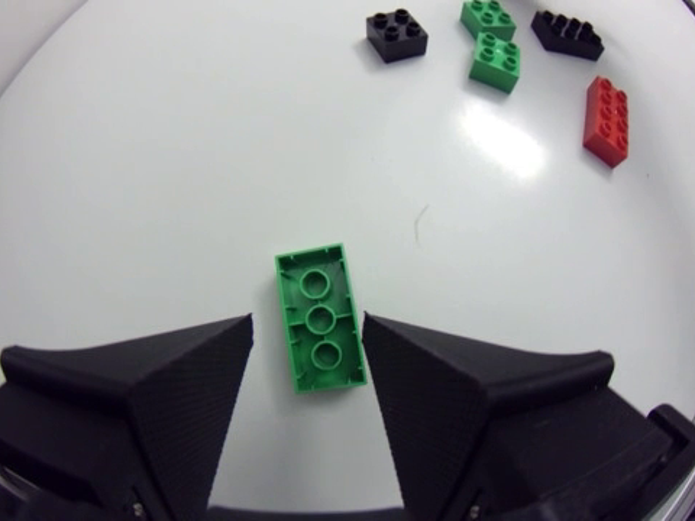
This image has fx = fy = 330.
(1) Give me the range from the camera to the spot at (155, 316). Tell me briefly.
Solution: 16.7 centimetres.
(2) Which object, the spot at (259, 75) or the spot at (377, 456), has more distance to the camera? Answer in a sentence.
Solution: The spot at (259, 75) is more distant.
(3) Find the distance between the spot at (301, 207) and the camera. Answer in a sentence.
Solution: I'd estimate 17.4 centimetres.
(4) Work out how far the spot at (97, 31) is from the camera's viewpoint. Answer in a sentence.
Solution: The spot at (97, 31) sits about 22.7 centimetres away.
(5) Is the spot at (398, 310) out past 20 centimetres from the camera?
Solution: no
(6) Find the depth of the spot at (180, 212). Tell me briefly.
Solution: Close to 17.7 centimetres.
